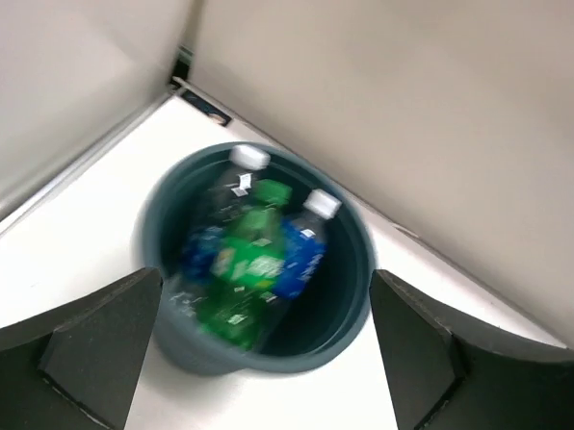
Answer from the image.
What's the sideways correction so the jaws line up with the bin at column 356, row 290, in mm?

right 86 millimetres

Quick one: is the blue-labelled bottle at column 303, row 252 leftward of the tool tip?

nope

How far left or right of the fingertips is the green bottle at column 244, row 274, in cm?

left 2.5 centimetres

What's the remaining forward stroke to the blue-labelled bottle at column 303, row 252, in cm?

about 14.7 centimetres

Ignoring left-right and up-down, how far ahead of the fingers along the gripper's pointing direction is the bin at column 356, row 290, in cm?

about 11.9 centimetres

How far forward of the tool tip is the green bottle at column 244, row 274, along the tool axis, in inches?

about 4.3 inches

